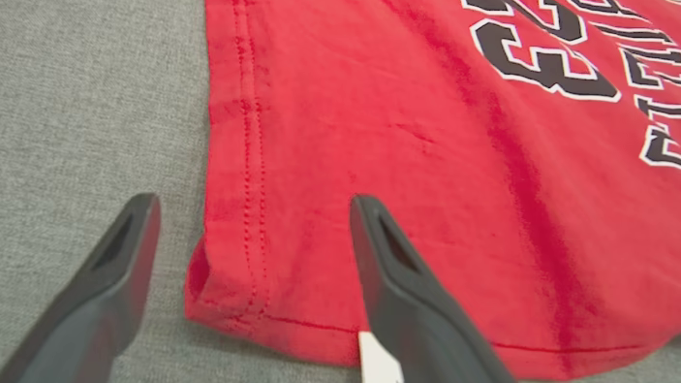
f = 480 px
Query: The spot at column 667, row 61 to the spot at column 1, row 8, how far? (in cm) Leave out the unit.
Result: 34.7
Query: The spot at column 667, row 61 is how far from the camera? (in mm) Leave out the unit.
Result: 310
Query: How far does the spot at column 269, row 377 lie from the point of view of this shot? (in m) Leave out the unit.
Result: 0.142
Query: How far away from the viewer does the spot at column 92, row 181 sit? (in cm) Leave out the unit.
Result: 13.6
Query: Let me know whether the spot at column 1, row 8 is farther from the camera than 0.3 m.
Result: no
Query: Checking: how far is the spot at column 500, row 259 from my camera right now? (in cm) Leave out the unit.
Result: 18.6
